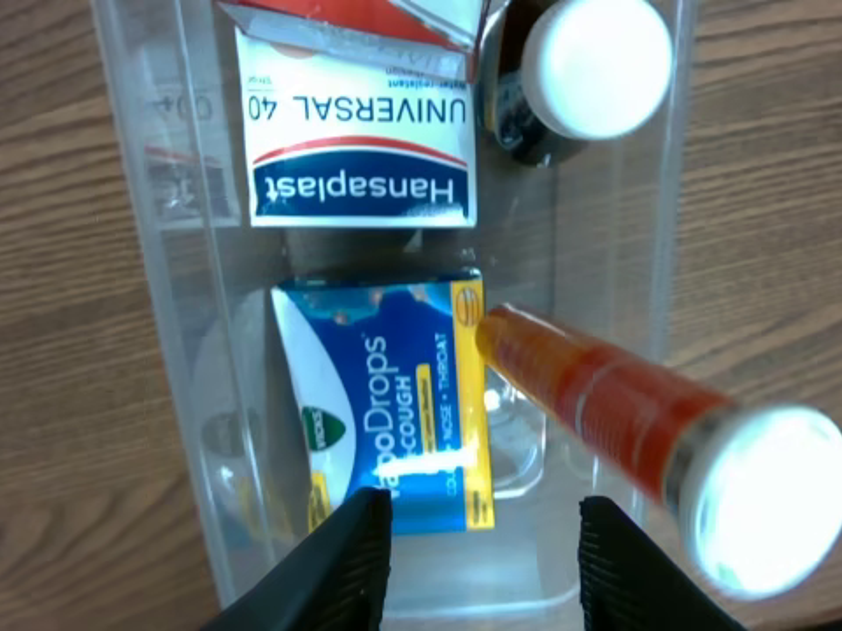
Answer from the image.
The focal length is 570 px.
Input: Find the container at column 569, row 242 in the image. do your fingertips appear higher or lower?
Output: Lower.
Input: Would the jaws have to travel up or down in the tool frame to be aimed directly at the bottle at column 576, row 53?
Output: Up.
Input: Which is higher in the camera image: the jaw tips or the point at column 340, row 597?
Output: The jaw tips.
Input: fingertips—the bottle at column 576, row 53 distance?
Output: 9.3 centimeters.
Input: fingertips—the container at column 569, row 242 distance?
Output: 17.2 centimeters.
